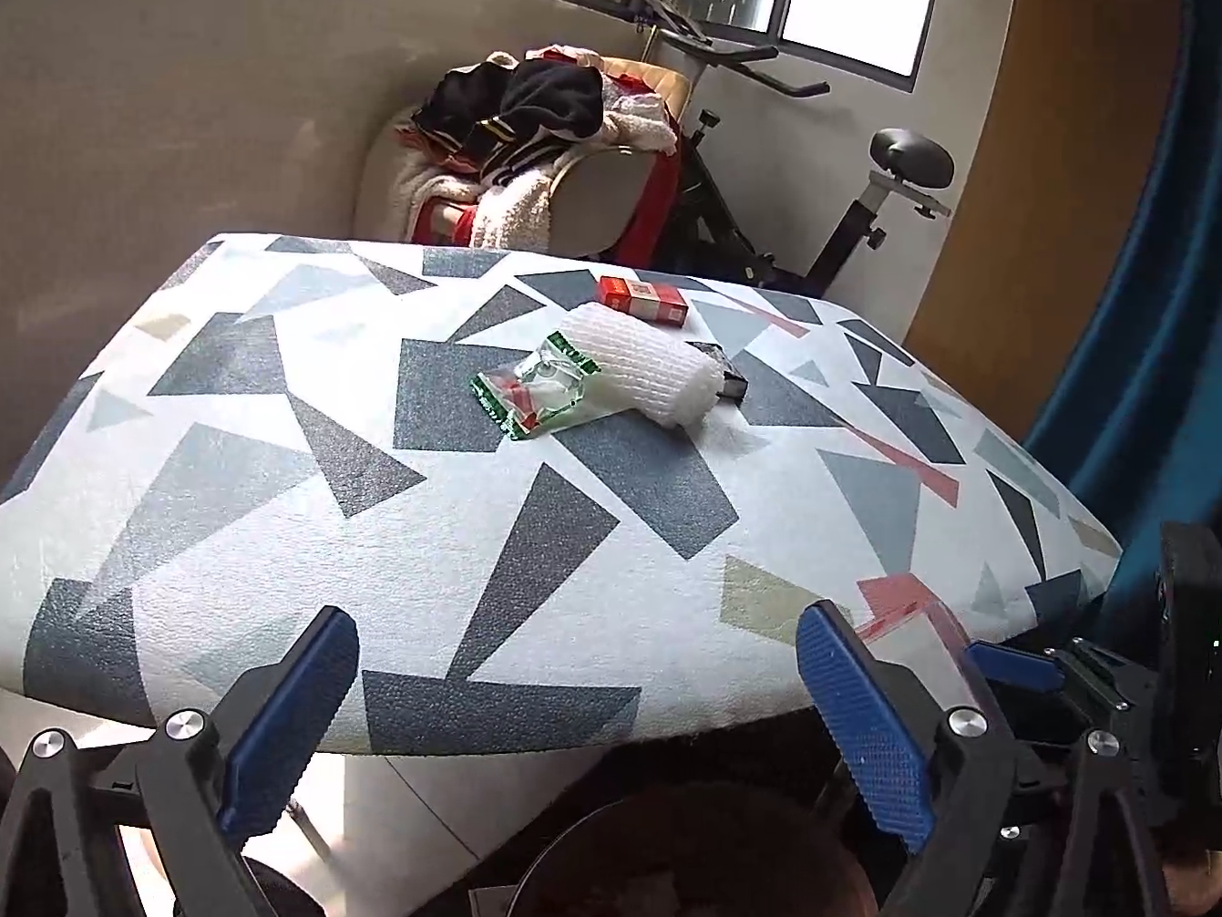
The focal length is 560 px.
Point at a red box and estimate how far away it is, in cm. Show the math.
Location: (643, 299)
Endpoints: (596, 293), (688, 310)
Apparent span = √((688 − 596)² + (310 − 293)²) = 94 px
Actual span ≈ 9.8 cm
Distance from the camera = focal length × actual span / apparent span = 560 × 9.8 / 94 = 58.4 cm
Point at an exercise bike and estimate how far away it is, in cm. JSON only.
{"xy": [845, 243], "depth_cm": 111.1}
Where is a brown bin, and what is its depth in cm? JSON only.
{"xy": [687, 910], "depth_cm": 37.9}
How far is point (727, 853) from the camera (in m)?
0.358
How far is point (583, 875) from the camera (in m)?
0.334
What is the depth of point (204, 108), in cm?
79.1
